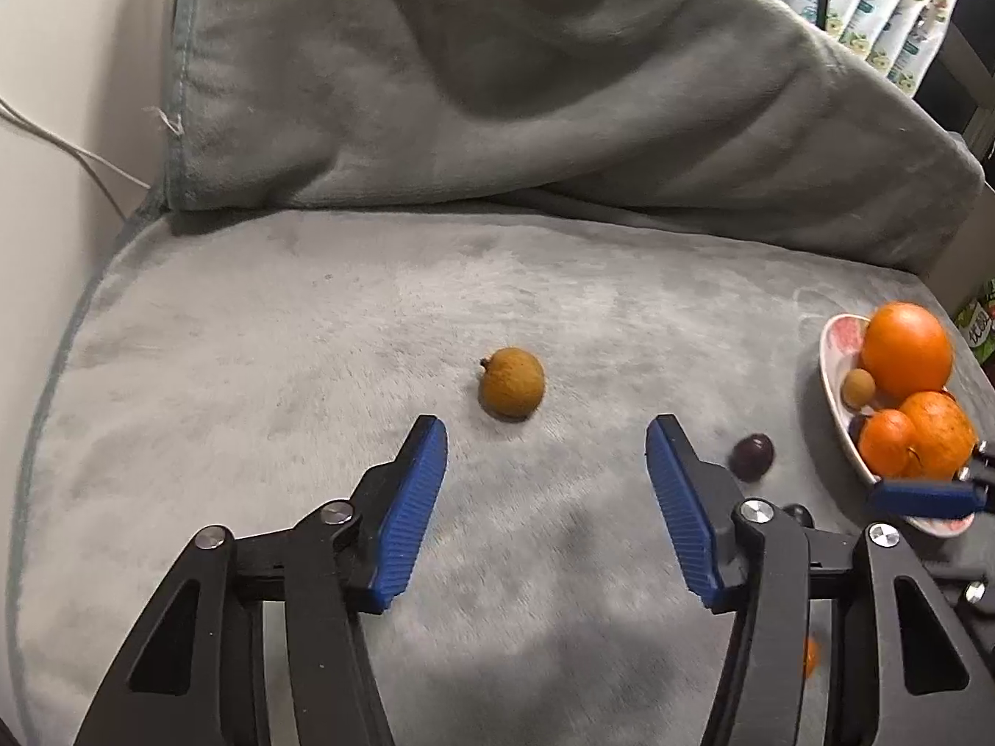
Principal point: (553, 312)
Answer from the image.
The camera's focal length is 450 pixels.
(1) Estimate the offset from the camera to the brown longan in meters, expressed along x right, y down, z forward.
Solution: (-0.014, 0.030, 0.181)
